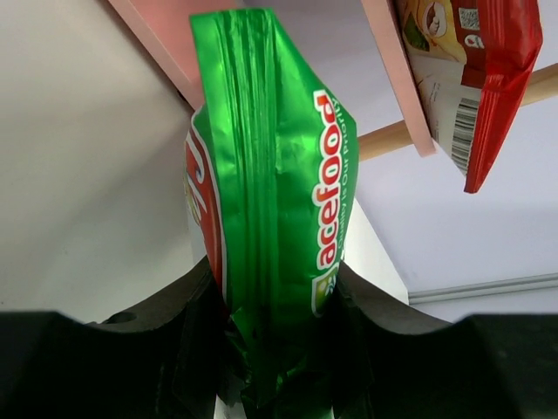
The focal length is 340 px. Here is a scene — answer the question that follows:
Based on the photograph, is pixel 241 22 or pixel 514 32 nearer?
pixel 241 22

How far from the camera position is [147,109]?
0.917 feet

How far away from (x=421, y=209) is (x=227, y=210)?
0.758 m

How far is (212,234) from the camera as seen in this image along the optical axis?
0.289 ft

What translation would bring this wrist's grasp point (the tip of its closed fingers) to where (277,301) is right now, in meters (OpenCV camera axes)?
(0.001, 0.004, -0.061)

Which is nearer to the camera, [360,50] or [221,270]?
[221,270]

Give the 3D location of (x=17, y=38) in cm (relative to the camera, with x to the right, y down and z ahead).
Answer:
(-15.8, -10.4, 20.2)

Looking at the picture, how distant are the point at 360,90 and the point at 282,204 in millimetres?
564

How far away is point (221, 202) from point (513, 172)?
74.2cm

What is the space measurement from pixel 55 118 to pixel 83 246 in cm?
8.2

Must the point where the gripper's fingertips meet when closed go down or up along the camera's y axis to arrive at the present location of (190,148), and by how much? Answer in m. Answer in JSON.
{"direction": "up", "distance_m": 0.035}

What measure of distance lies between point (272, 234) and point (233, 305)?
23 mm

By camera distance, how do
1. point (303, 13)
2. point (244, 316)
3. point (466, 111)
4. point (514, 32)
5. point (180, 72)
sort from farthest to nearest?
point (303, 13) > point (180, 72) > point (466, 111) > point (514, 32) > point (244, 316)

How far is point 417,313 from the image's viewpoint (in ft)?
0.262

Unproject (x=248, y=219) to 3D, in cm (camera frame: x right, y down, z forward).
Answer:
(-0.8, 0.2, 8.0)

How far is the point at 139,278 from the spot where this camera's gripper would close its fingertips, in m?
0.129

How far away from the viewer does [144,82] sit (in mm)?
283

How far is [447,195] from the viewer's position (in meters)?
0.721

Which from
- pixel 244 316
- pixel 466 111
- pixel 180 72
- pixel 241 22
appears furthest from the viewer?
pixel 180 72

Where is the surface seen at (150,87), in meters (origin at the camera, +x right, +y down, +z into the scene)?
(-0.111, -0.106, 0.288)

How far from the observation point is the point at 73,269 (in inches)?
7.71

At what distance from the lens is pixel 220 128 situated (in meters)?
0.072

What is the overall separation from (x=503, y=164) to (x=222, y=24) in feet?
2.375

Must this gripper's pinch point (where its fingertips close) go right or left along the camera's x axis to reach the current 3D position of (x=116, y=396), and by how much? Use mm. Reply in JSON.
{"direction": "left", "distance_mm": 22}

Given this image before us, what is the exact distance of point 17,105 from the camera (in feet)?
0.629

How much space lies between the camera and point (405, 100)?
0.277 metres

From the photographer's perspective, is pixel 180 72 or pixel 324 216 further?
pixel 180 72
